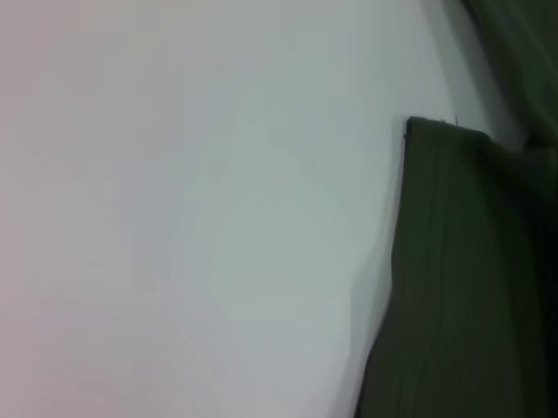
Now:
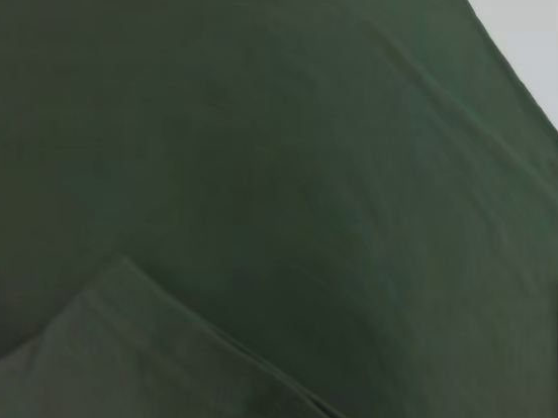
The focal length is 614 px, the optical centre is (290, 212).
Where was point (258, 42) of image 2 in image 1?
out of view
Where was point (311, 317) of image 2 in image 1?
out of view
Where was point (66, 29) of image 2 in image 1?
out of view
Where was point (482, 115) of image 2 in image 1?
out of view
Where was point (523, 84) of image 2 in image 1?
out of view
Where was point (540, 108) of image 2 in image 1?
out of view
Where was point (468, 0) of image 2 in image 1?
out of view
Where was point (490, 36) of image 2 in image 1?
out of view
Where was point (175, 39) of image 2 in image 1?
out of view
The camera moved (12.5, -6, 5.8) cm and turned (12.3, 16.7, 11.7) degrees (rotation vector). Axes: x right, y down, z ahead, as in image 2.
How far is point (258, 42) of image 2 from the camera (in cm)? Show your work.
In image 1: out of view, so can't triangulate
Depth: about 43.5 cm
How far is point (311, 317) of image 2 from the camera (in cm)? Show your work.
In image 1: out of view, so can't triangulate
Depth: about 31.0 cm
